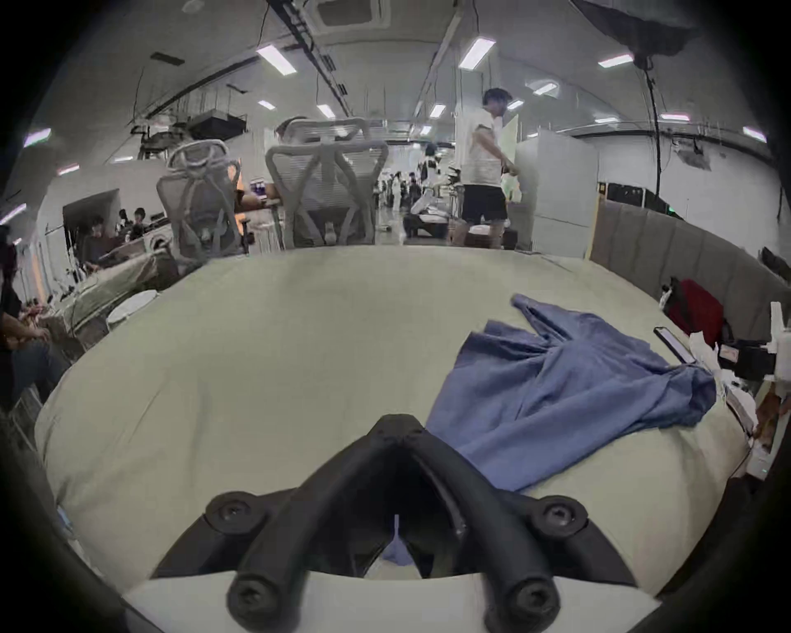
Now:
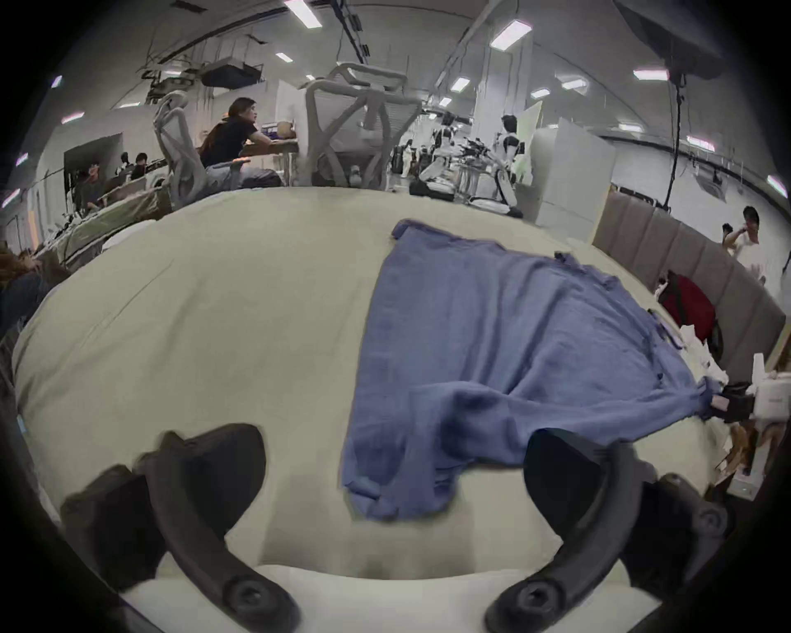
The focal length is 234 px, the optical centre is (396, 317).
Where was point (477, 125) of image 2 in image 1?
[459, 149]
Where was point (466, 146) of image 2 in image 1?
[452, 174]
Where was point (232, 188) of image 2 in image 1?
[229, 252]
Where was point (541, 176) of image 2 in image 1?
[530, 191]
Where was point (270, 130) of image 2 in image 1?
[258, 185]
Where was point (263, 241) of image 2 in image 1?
[253, 341]
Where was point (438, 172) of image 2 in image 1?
[430, 202]
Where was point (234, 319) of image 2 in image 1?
[236, 447]
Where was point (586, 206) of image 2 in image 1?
[579, 213]
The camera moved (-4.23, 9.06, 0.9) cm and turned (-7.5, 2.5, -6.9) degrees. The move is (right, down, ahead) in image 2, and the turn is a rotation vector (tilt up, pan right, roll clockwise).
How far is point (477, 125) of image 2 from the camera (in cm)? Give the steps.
In image 1: (459, 149)
Lens distortion: too large to triangulate
Estimated depth ≈ 401.3 cm
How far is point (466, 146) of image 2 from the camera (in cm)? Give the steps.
In image 1: (452, 174)
Lens distortion: too large to triangulate
Estimated depth ≈ 242.0 cm
